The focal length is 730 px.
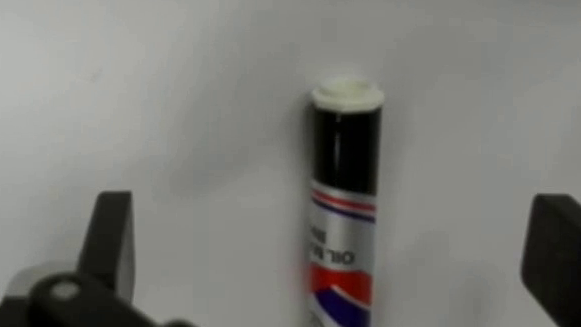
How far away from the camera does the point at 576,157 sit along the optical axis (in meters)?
0.197

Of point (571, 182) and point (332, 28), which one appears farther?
point (571, 182)

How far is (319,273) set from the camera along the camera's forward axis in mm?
185

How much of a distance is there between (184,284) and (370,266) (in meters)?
0.048

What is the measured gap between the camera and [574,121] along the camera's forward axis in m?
0.192

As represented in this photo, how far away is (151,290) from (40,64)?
0.067 metres

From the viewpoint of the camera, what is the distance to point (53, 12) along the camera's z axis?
16.1 centimetres

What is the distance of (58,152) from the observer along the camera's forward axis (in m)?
0.174

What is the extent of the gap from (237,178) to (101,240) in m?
0.058

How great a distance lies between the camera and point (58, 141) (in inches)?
6.79

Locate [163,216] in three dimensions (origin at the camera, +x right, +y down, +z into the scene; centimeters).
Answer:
(-3.2, 1.4, 18.5)

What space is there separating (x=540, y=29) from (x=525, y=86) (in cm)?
1.4

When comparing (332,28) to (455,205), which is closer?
(332,28)

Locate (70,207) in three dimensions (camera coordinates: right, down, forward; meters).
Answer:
(-0.055, 0.011, 0.180)

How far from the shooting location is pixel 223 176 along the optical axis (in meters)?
0.183

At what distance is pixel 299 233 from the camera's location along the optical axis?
192 mm

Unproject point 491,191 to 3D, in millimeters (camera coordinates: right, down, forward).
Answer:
(51, 7, 197)

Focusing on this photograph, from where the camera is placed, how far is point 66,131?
17.2 cm

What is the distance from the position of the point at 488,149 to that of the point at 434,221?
0.023m

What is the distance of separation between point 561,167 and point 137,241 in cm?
11.0

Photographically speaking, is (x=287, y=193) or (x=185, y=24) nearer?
(x=185, y=24)
